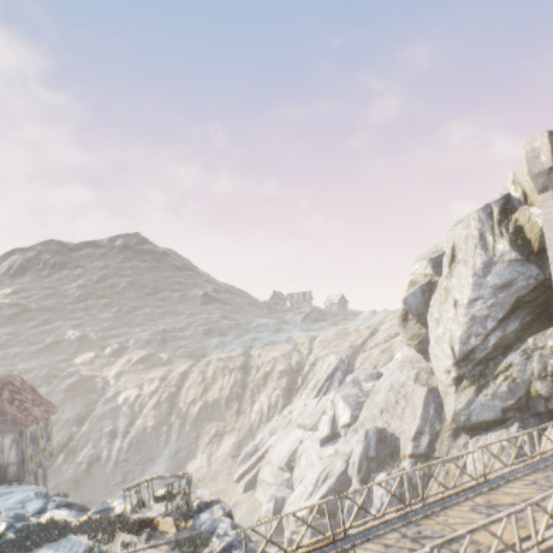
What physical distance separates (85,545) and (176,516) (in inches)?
137

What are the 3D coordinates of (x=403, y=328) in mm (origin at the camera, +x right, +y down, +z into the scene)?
(11817, 4906, 40221)

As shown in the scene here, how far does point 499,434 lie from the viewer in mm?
25491

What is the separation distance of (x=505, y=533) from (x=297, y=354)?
192ft

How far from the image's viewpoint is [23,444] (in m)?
28.0

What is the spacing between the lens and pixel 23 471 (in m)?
27.8

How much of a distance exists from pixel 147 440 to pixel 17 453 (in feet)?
92.8

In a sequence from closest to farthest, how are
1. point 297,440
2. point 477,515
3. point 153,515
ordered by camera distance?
point 477,515, point 153,515, point 297,440

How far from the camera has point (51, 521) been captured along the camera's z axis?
58.8 ft

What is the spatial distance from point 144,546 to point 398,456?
2134cm

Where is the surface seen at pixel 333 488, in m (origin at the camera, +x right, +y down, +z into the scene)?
(4.31, 15.70, 32.60)

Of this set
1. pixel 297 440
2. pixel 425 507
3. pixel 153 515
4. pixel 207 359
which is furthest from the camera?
pixel 207 359

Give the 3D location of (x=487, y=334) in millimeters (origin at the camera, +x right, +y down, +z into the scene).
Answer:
(12936, 3608, 26214)

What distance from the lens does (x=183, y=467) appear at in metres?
50.1

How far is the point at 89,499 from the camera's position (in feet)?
153

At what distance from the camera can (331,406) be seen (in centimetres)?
4105

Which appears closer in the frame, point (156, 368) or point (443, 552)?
point (443, 552)

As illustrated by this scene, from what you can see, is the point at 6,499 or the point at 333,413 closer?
the point at 6,499

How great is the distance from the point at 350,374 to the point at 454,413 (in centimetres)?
1881

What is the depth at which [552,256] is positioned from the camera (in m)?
22.1

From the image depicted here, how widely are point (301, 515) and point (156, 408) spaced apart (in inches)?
1343

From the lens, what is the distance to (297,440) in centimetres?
4318

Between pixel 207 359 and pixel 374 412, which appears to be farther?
pixel 207 359
